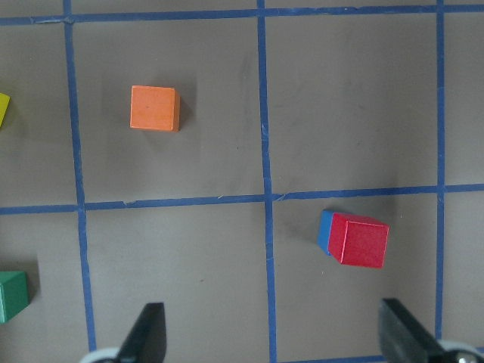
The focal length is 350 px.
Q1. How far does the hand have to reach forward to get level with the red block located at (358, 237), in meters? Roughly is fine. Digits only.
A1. 0.22

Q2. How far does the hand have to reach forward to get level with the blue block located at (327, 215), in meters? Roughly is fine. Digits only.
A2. 0.29

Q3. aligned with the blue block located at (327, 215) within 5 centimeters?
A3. No.

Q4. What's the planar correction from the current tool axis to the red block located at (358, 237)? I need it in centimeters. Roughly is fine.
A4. 11 to the right; 3 down

